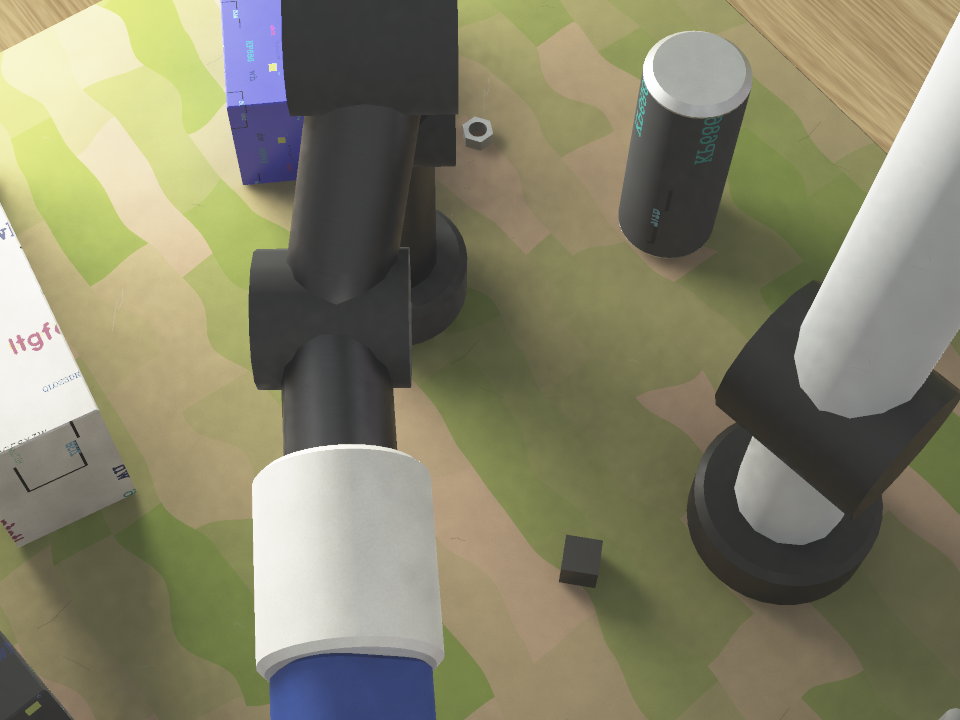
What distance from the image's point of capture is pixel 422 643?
546 mm

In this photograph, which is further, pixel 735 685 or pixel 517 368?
pixel 517 368

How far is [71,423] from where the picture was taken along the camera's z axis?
683mm

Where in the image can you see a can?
[682,142]

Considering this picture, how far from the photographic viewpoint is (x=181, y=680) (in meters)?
0.723

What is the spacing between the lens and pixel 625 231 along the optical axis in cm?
83.6

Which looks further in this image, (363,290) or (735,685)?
(735,685)

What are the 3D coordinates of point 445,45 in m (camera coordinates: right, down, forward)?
(-0.012, -0.112, 0.543)

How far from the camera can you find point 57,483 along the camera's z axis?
0.720 meters

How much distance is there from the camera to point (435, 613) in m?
0.559

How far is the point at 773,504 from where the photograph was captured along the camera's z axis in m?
0.694

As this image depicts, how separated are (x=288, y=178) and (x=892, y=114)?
1190mm

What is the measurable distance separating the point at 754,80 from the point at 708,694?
0.372m

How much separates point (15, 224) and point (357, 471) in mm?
372

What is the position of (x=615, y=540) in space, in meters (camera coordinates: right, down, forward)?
(0.068, 0.090, 0.760)

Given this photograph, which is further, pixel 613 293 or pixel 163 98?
pixel 163 98

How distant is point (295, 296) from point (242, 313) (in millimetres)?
227

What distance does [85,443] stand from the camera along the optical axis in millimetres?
703
